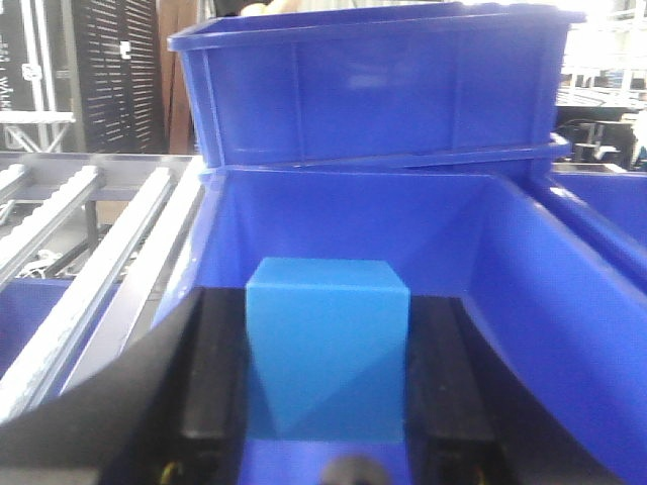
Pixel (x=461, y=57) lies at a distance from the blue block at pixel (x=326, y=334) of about 54.4 cm.
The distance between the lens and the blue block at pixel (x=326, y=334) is 10.6 cm.
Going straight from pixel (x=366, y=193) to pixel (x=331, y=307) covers 51.0 cm.
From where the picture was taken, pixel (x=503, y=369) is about 9.2 cm away.
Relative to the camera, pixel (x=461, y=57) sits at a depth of 57.7 cm.
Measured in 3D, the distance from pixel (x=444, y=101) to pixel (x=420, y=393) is 55.8 cm.
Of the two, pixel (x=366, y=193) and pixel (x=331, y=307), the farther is pixel (x=366, y=193).
